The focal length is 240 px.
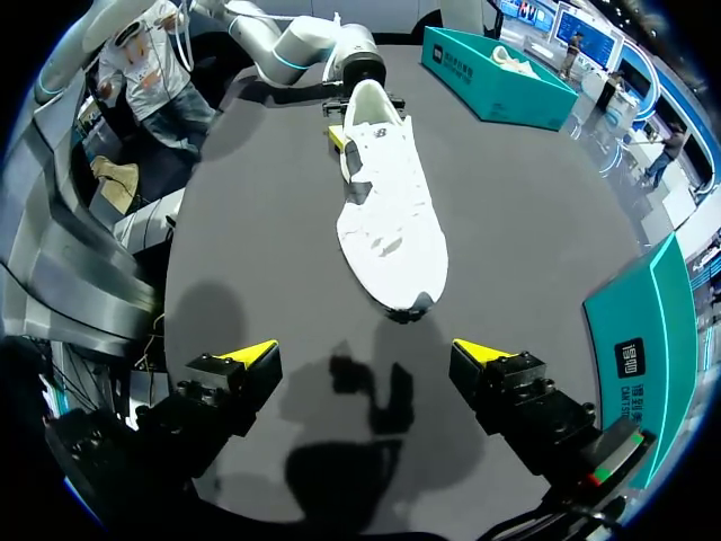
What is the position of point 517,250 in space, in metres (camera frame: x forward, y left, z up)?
(0.283, -0.211, 0.012)

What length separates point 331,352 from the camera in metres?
0.239

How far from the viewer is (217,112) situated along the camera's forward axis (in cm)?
46.5

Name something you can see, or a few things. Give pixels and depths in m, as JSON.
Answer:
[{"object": "shoe", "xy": [390, 213], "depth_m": 0.224}]

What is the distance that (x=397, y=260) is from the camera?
0.216m

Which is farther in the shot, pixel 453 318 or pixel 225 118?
pixel 225 118

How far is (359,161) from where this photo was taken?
0.777 feet

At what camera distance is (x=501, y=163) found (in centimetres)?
35.3

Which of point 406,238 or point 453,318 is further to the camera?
point 453,318

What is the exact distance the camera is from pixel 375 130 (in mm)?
246

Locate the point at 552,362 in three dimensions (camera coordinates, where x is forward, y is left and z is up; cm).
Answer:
(21.7, -24.2, -13.3)

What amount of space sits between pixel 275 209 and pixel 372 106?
19.6cm

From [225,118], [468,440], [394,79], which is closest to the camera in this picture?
[468,440]

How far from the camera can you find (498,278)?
0.268m

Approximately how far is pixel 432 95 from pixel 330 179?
361 millimetres

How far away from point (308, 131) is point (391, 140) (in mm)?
227

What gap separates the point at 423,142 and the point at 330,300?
303mm

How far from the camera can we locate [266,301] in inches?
10.31
